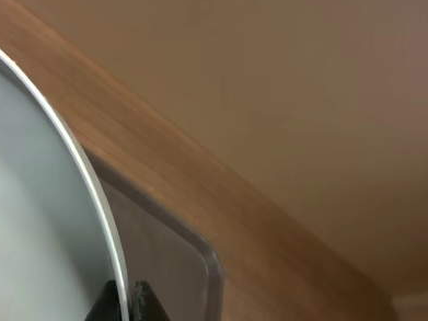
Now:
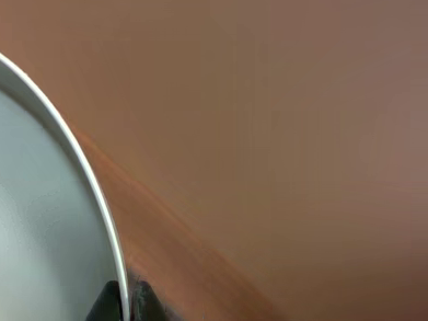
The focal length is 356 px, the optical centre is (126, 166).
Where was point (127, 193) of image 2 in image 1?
[145, 121]
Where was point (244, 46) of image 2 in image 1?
out of view
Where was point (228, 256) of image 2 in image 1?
[256, 182]
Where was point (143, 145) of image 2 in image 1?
[159, 67]
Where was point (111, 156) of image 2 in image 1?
[124, 83]
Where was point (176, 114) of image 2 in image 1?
[193, 27]
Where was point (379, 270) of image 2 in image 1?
[424, 185]
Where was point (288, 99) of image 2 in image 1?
out of view
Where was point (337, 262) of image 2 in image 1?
[377, 180]
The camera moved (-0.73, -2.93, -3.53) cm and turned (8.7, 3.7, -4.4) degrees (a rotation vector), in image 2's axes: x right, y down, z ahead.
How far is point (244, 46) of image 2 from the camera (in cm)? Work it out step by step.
Match in image 1: out of view, so can't triangulate
Depth by eye ≈ 48.9 cm
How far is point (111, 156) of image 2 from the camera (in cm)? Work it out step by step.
Match in image 1: (124, 83)
Lens distortion: small
Corrected for the turn = (124, 83) rotated by (-8.7, -3.7, 4.4) degrees = (105, 138)
Disparity in y = 138 − 156 = -18 px
Pixels from centre = 138 − 166 = -28 px
Depth = (focal length × move down − pixels from centre × move ahead) ÷ disparity = (356 × (-2.93) − (-28) × (-3.53)) ÷ (-18) = (-1043.08 − 98.84) ÷ (-18) = -1141.92 ÷ (-18) = 63.4 cm
